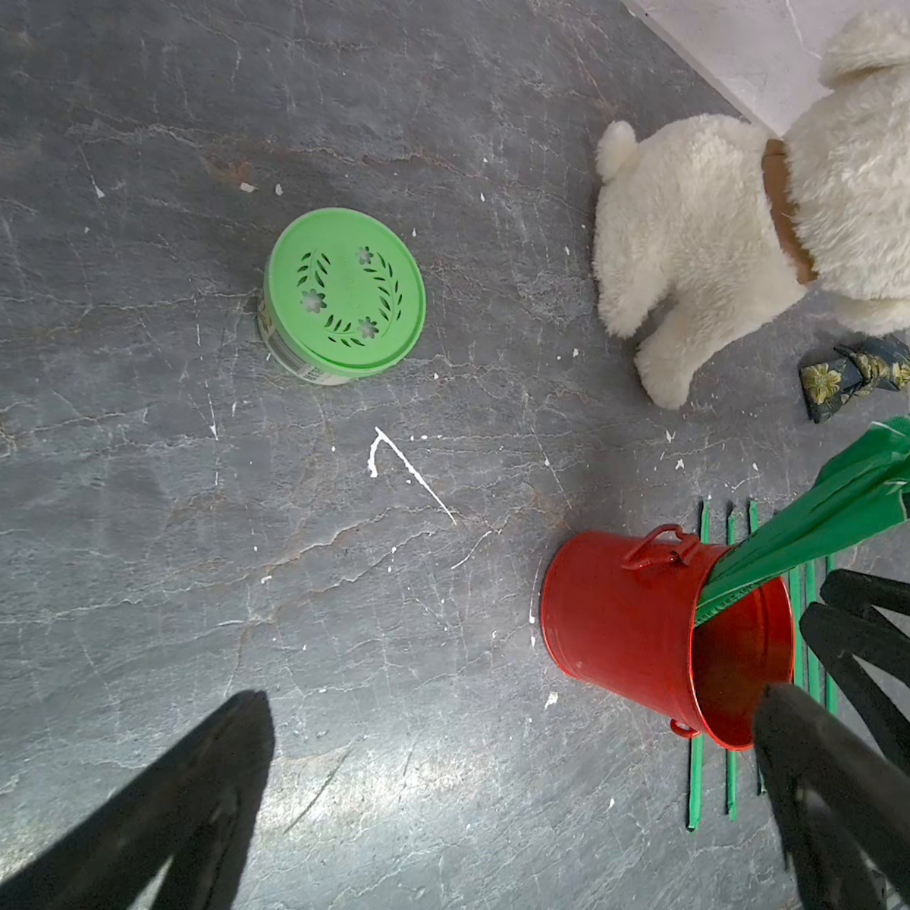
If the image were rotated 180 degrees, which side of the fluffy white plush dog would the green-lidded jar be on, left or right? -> Right.
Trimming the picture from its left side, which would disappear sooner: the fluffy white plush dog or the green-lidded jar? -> The green-lidded jar.
